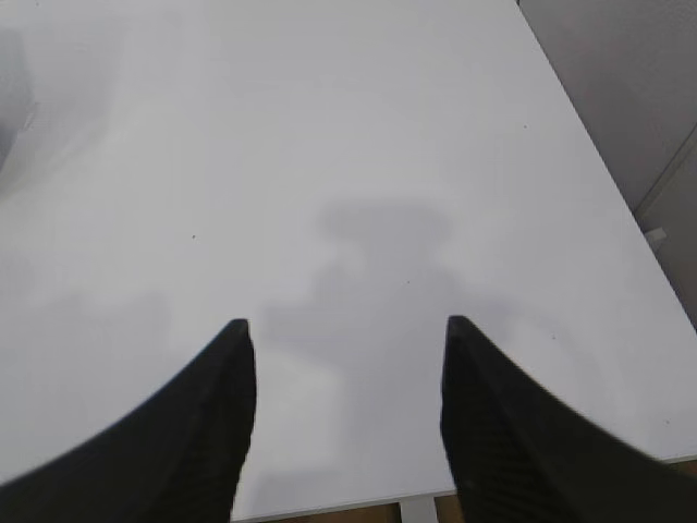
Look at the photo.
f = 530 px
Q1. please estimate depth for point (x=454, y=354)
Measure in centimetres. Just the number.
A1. 10.5

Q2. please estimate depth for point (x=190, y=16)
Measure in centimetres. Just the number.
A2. 55.6

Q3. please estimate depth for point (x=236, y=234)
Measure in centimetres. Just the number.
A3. 41.3

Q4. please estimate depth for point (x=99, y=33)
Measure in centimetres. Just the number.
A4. 53.8

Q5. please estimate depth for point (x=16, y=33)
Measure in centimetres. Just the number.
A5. 53.5

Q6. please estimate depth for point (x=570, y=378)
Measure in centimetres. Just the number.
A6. 35.5

